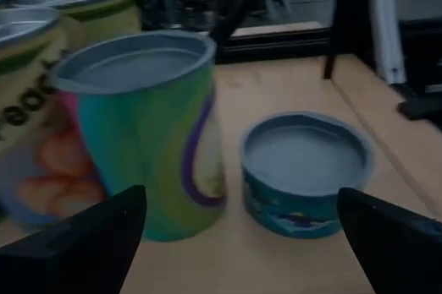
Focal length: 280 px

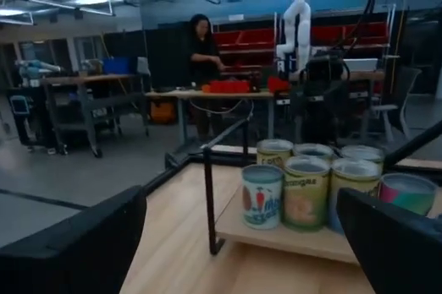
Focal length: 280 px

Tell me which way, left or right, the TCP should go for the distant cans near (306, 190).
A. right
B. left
A
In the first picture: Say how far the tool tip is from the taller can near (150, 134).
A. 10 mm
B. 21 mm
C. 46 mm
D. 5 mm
C
